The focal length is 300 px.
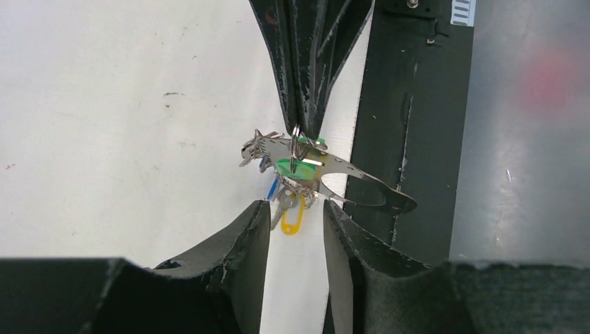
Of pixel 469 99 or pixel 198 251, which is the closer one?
pixel 198 251

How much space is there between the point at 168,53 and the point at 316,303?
0.360m

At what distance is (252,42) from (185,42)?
8.8 centimetres

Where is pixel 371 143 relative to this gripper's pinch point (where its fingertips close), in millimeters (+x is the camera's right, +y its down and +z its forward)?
(89, -50, 218)

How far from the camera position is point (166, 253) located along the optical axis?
362 millimetres

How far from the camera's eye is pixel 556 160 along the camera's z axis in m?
0.356

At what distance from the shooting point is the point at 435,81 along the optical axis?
373mm

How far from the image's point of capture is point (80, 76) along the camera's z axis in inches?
15.43

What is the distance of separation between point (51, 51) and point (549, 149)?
0.646 metres

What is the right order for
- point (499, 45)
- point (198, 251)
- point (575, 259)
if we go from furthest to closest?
point (499, 45), point (575, 259), point (198, 251)

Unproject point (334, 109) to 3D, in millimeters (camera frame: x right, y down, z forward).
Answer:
(43, -74, 374)

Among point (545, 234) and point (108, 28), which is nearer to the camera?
point (545, 234)

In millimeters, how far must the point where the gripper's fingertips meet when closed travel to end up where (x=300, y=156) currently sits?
29

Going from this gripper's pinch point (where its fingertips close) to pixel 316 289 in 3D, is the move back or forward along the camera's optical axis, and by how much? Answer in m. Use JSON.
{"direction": "forward", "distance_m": 0.198}

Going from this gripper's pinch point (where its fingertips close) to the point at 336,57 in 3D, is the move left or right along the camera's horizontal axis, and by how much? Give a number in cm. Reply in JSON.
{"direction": "right", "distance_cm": 2.1}

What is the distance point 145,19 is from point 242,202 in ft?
0.904

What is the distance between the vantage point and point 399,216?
35.5 centimetres

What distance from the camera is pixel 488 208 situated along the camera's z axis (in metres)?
0.352

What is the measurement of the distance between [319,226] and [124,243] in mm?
239

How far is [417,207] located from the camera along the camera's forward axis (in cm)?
35.5

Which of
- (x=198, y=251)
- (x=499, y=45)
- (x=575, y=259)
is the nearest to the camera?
(x=198, y=251)

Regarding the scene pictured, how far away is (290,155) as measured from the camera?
6.58 inches

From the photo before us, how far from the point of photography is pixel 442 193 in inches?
14.03

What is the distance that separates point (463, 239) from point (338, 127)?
196 millimetres

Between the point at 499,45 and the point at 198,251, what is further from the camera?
the point at 499,45

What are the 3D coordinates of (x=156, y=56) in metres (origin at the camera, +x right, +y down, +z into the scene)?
(-0.186, -0.148, 0.390)

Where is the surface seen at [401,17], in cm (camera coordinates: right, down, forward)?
(13.2, -19.5, 38.6)
